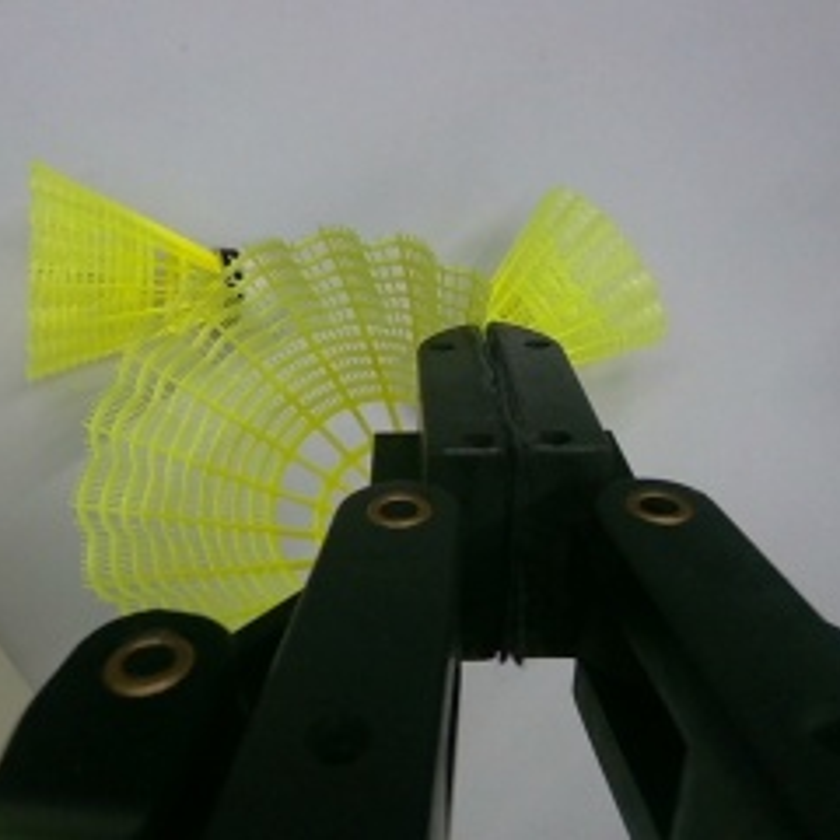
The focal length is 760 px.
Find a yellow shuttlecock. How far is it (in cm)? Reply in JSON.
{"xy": [572, 281], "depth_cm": 24.1}
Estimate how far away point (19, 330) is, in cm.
25.1
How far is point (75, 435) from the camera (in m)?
0.24
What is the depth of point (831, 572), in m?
0.28
